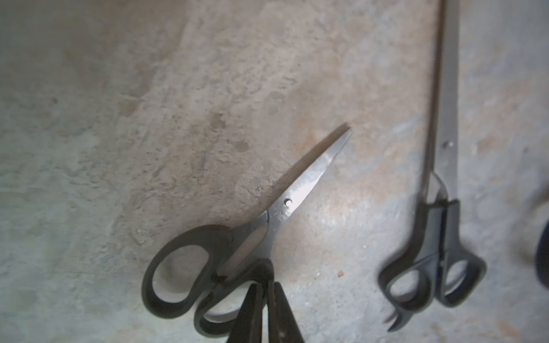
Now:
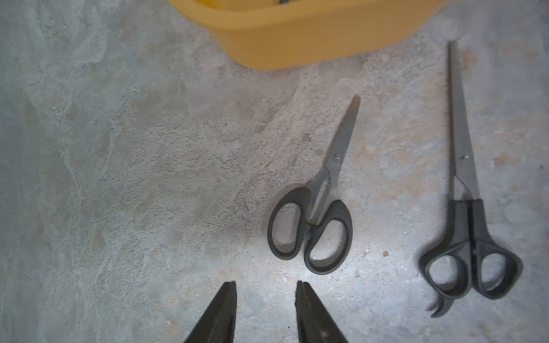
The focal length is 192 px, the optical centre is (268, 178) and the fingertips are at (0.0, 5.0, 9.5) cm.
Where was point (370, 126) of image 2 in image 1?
[320, 99]
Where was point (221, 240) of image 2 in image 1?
[107, 292]
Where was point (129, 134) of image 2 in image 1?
out of view
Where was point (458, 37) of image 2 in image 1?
out of view
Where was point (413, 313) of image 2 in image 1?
[368, 329]
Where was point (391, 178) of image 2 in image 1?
[349, 179]
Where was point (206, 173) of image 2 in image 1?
[46, 196]
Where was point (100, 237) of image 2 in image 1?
out of view
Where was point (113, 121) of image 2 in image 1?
out of view
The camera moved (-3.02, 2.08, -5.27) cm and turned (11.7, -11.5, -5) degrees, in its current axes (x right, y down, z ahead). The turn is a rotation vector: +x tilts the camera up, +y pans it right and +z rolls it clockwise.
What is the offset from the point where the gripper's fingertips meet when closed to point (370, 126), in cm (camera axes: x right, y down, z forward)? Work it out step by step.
In image 1: (320, 99)
Lens distortion: small
Corrected for the turn = (320, 99) rotated by (-11.7, 11.5, 5) degrees = (365, 144)
Disparity in y = 144 - 126 = 18 px
Pixels from centre = 144 - 178 = -34 px
Depth = (focal length × move down - pixels from centre × move ahead) / disparity = (192 × 2.08 - (-34) × (-5.27)) / 18 = (399.36 - 179.18) / 18 = 220.18 / 18 = 12.2 cm
Right of the camera ≈ 6.5 cm
Down from the camera ≈ -3.1 cm
From the fingertips = (right, down, depth) - fingertips = (6.5, -3.1, 12.2) - (0.0, 5.0, 9.5) = (6.5, -8.1, 2.7) cm
Would closing now pinch that exact spot? no
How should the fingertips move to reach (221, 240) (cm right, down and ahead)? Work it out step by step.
In image 1: (107, 292)
Lens distortion: small
Corrected for the turn = (107, 292) rotated by (-11.7, 11.5, 5) degrees = (137, 316)
Disparity in x = 137 - 221 = -84 px
Pixels from centre = 137 - 268 = -131 px
Depth = (focal length × move right - pixels from centre × move ahead) / disparity = (192 × (-3.02) - (-131) × (-5.27)) / (-84) = (-579.84 - 690.37) / (-84) = -1270.21 / (-84) = 15.1 cm
Right of the camera ≈ -3.7 cm
Down from the camera ≈ 4.6 cm
From the fingertips = (right, down, depth) - fingertips = (-3.7, 4.6, 15.1) - (0.0, 5.0, 9.5) = (-3.7, -0.4, 5.6) cm
Would closing now pinch that exact spot? no
